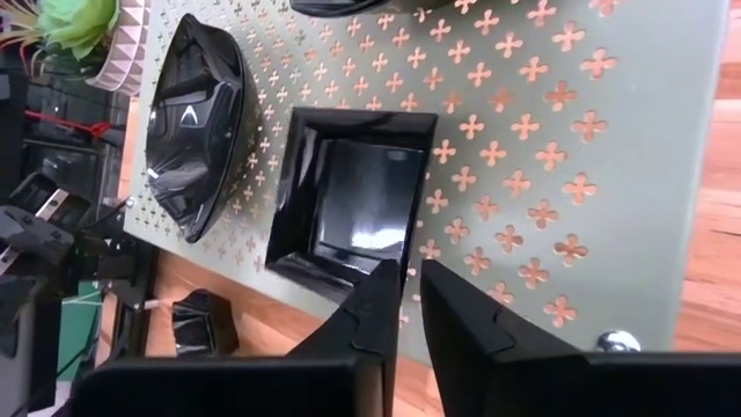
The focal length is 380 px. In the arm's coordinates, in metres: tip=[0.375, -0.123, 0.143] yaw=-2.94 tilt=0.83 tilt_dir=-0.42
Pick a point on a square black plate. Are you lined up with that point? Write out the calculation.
Square black plate: at (352, 198)
Going straight down, the gripper lands at: (434, 270)
Error right in the image ≈ -0.033 m
Error up in the image ≈ 0.024 m
Image right, in the arm's axes = (cos(yaw), sin(yaw)) = (cos(-2.94), sin(-2.94)) = (-0.980, -0.200)
Image up, in the arm's axes = (-sin(yaw), cos(yaw)) = (0.200, -0.980)
Move = error right * image right + error up * image up = -0.033 * (-0.980, -0.200) + 0.024 * (0.200, -0.980) = (0.037, -0.017) m
Target = tip + move = (0.375, -0.123) + (0.037, -0.017) = (0.412, -0.140) m
Distance to move = sqrt(0.037^2 + (-0.017)^2) = 0.041 m
Lined up (within 0.02 m)? 0.041 >= 0.02, so no
